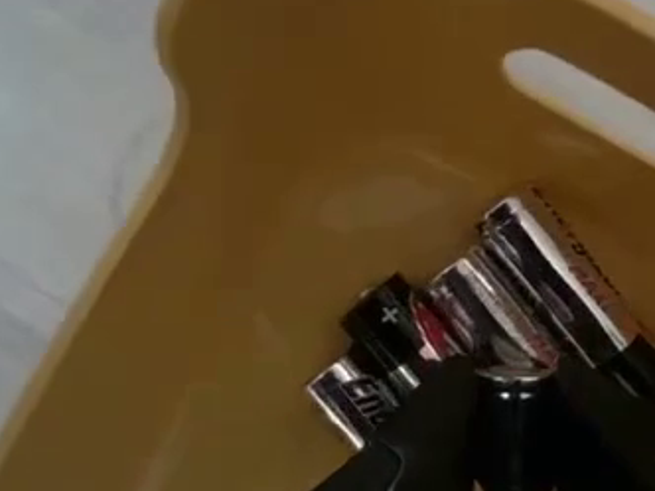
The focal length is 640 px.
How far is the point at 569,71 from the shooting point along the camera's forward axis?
12.1 cm

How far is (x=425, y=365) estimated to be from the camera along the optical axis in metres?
0.110

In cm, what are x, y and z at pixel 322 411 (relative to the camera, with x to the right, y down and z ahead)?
(-0.1, 3.0, 11.7)

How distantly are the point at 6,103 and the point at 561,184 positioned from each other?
4.03 inches

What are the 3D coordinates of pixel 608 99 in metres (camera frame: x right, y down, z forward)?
(0.055, -0.029, 0.120)

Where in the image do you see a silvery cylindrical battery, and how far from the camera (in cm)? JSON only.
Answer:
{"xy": [513, 474], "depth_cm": 8.9}

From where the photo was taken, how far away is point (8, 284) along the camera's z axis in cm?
12.9

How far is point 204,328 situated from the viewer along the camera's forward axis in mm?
121

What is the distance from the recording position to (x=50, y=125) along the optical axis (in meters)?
0.130

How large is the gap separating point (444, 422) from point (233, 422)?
0.057 m

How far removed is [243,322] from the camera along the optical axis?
12.2 cm

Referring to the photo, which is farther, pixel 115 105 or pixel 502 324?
pixel 115 105

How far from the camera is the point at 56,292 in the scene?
12.8cm

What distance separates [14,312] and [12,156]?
29mm

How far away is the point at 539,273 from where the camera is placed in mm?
108

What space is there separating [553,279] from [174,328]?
0.067 metres
